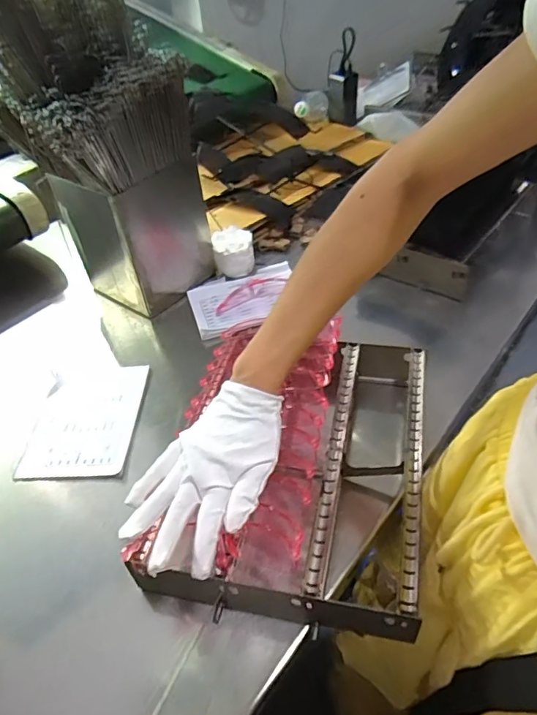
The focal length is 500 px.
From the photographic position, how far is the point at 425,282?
2.517 ft

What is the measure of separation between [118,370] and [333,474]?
1.189ft

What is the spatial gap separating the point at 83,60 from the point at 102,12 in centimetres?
7.3

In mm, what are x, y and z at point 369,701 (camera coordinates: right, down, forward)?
(157, 538, 789)

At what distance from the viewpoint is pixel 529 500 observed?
325 mm

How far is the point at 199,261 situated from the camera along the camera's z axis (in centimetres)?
84.4

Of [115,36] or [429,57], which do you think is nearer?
[115,36]

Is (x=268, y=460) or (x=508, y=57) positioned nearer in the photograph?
(x=508, y=57)

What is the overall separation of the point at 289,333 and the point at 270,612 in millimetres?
249

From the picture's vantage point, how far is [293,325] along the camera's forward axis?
0.435m

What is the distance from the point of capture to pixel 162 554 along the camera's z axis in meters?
0.388

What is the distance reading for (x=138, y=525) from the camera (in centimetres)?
40.7

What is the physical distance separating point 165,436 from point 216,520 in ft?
0.777

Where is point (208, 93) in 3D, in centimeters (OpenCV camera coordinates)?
(-14.2, -62.1, 118.6)

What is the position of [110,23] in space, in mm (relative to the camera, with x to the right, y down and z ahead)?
(-194, -413, 622)

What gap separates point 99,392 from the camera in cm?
67.5

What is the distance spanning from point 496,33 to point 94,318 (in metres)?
0.982

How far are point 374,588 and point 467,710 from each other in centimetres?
29.1

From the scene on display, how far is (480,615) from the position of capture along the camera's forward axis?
36.9cm

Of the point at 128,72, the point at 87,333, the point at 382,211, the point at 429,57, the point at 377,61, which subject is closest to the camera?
the point at 382,211

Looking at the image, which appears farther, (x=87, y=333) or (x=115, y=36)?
(x=87, y=333)

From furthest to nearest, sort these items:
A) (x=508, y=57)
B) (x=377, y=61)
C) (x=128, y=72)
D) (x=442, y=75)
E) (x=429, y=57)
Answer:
(x=377, y=61)
(x=429, y=57)
(x=442, y=75)
(x=128, y=72)
(x=508, y=57)

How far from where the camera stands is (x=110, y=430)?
622 mm
